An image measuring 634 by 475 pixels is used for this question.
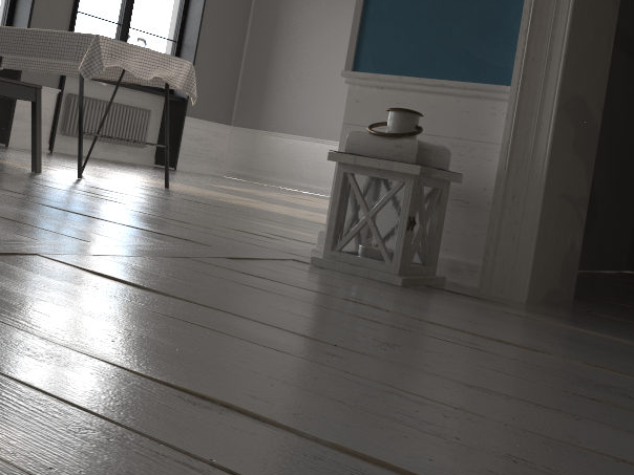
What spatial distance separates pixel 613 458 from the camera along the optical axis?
1.12 m

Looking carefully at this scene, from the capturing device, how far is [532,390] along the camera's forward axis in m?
1.43

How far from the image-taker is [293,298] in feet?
6.33

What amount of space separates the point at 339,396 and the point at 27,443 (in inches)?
18.1

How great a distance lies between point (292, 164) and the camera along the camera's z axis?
10300mm

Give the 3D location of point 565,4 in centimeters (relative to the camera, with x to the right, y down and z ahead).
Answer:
(69, -65, 258)

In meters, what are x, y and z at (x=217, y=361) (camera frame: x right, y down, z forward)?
(-0.13, 0.16, 1.22)

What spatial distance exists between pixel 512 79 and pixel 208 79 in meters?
7.93

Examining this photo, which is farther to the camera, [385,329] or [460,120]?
[460,120]

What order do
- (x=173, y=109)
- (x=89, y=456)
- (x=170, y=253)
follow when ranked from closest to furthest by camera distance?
(x=89, y=456) → (x=170, y=253) → (x=173, y=109)

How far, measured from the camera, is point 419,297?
232cm

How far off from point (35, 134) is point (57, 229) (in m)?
2.55

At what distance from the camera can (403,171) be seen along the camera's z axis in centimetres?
248

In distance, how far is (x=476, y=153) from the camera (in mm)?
2745

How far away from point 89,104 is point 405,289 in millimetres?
7252

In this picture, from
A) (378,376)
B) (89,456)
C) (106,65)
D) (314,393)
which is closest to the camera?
(89,456)

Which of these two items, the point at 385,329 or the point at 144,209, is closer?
the point at 385,329

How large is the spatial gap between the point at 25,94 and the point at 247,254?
2.58 meters

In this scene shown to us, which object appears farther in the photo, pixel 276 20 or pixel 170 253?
pixel 276 20

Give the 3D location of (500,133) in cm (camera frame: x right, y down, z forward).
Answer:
(53, -30, 271)

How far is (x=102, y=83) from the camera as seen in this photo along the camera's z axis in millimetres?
9093

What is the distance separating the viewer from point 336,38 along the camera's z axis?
10044 millimetres

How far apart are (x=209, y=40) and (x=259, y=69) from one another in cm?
74
